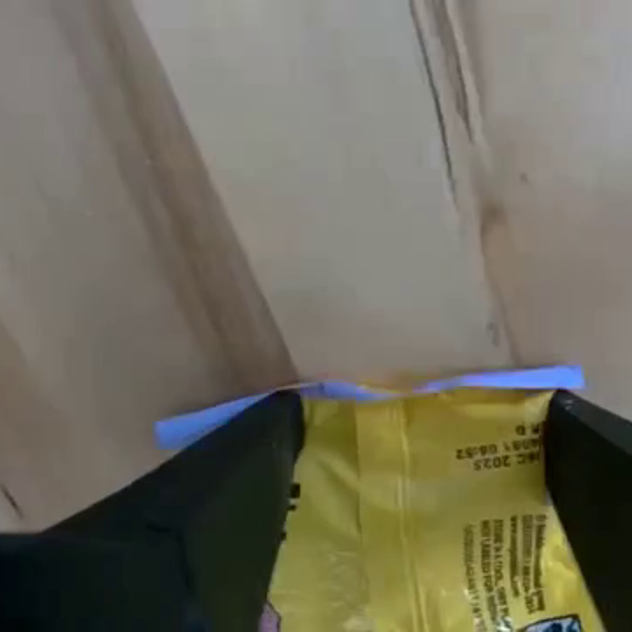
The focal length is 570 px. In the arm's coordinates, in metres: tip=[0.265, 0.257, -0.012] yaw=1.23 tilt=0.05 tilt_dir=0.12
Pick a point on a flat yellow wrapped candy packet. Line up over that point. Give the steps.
Flat yellow wrapped candy packet: at (416, 511)
Spot straight below the gripper: (422, 414)
Error right in the image: about -0.002 m
Error up in the image: about -0.008 m
Image right, in the arm's axes = (cos(yaw), sin(yaw)) = (cos(1.23), sin(1.23)) = (0.334, 0.942)
Image up, in the arm's axes = (-sin(yaw), cos(yaw)) = (-0.942, 0.334)
Move = error right * image right + error up * image up = -0.002 * (0.334, 0.942) + (-0.008) * (-0.942, 0.334) = (0.007, -0.005) m
Target = tip + move = (0.265, 0.257) + (0.007, -0.005) = (0.272, 0.252) m
Distance to move = sqrt(0.007^2 + (-0.005)^2) = 0.009 m
Lined up before the move (within 0.02 m)? 0.009 < 0.02, so yes
